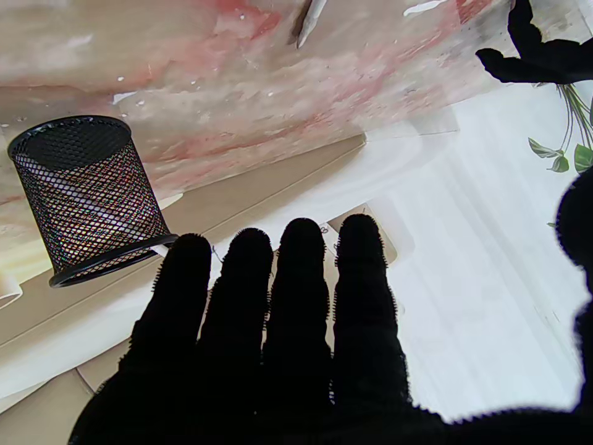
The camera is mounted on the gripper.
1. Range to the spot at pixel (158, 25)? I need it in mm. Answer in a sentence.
I'd say 173 mm.
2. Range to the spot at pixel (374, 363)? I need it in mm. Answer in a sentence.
I'd say 86 mm.
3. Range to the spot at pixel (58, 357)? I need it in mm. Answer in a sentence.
I'd say 422 mm.
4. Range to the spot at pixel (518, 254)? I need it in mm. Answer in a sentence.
I'd say 720 mm.
